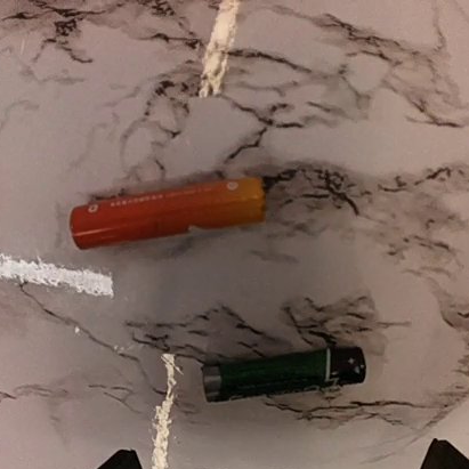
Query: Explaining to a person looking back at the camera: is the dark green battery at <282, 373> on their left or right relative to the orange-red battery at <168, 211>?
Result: Left.
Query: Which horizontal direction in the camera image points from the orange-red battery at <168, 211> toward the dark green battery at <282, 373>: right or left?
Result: Right.
